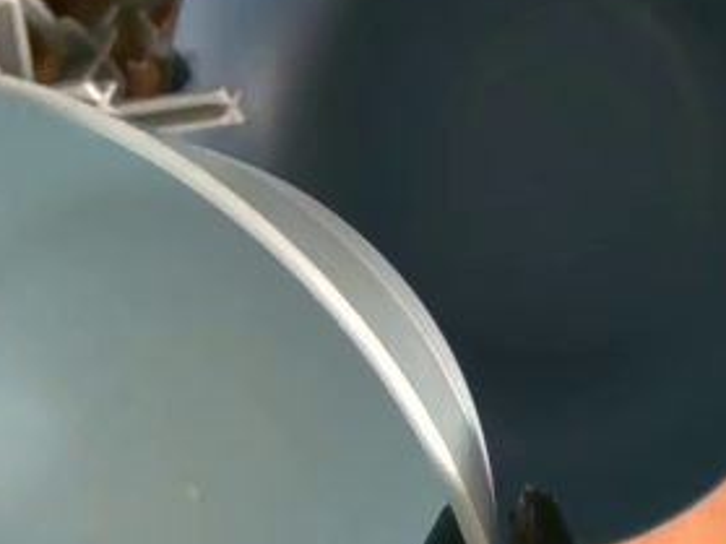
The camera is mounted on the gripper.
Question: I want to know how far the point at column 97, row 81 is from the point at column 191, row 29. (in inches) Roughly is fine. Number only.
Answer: 2

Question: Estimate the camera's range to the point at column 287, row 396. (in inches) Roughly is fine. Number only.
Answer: 5

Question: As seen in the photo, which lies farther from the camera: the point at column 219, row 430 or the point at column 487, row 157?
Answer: point at column 487, row 157

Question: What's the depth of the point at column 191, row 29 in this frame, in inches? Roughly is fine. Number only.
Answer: 10

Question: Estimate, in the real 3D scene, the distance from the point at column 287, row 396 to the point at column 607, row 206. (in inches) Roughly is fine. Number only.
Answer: 6

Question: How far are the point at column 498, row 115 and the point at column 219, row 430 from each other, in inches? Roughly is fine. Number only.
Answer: 6

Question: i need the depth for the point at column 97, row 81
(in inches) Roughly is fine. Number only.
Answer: 12

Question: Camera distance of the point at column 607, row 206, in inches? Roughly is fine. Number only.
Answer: 9

